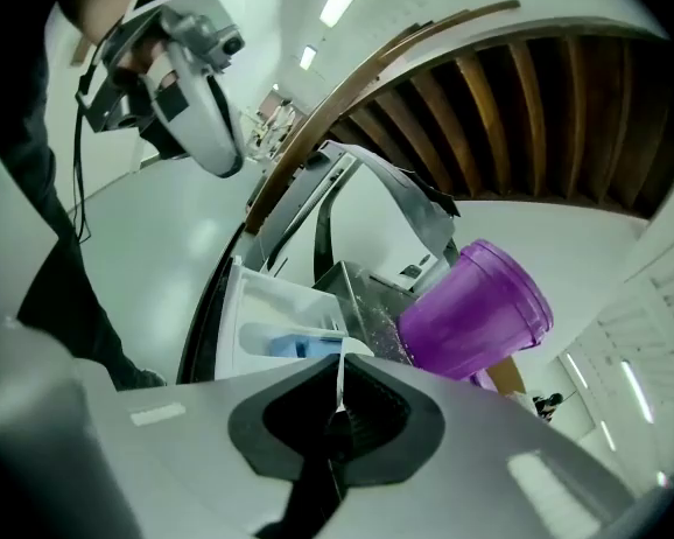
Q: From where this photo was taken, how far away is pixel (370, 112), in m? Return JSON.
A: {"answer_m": 1.052}
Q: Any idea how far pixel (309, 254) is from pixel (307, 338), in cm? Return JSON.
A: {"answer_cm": 39.8}
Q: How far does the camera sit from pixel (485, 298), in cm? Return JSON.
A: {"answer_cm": 15.4}
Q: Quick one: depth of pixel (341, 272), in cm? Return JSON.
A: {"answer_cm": 26.2}
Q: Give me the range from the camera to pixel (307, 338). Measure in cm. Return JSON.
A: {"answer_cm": 20.2}
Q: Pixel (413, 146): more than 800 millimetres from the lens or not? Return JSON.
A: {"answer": true}
